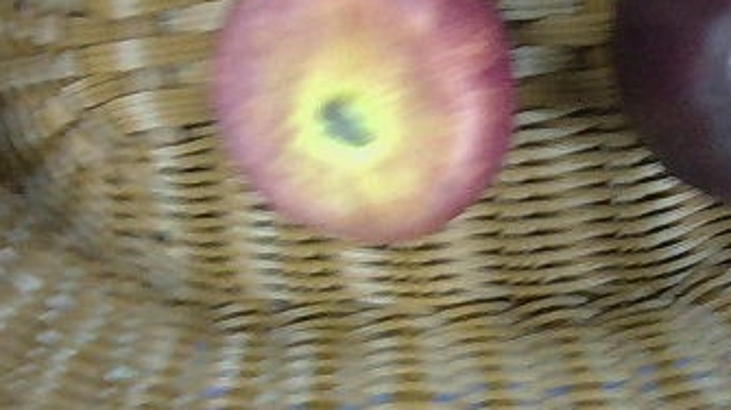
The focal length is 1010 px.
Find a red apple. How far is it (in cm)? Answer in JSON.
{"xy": [361, 64], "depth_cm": 22.1}
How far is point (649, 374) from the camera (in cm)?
28.8
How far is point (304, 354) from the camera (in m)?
0.294
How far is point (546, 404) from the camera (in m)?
0.283
